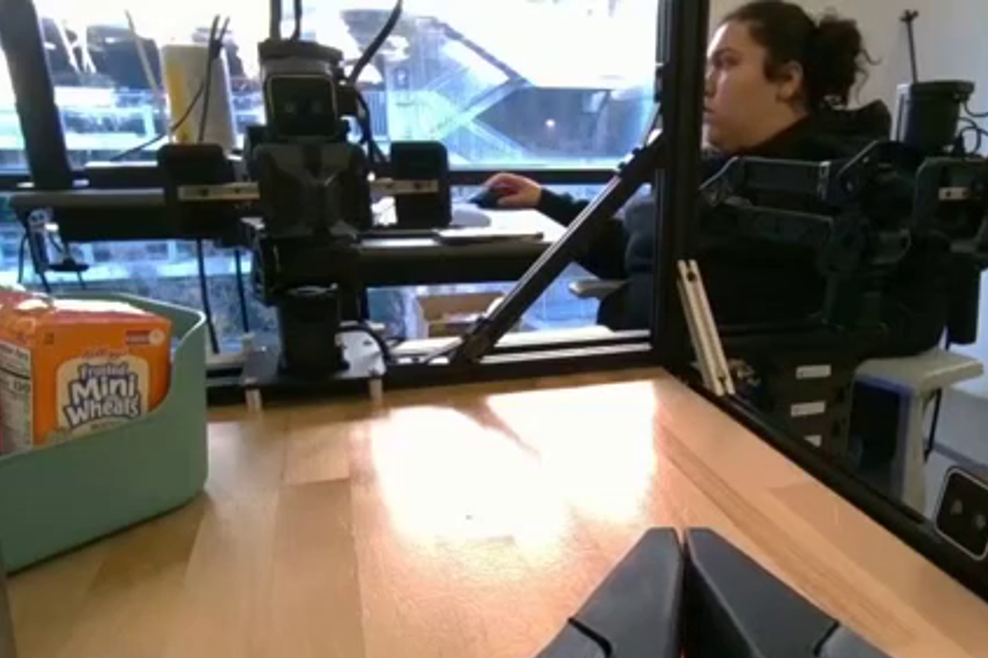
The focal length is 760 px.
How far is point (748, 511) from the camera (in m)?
0.515
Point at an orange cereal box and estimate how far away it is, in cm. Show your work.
Position in the image: (78, 350)
Opposite edges: (83, 300), (83, 434)
Apparent span = 434 - 300 = 134 px
Real span ≈ 7.7 cm
Depth = focal length × real span / apparent span = 760 × 7.7 / 134 = 43.7 cm
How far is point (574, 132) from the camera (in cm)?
320.2
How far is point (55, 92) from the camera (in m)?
0.967
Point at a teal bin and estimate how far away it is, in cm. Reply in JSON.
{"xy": [85, 488], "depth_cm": 43.9}
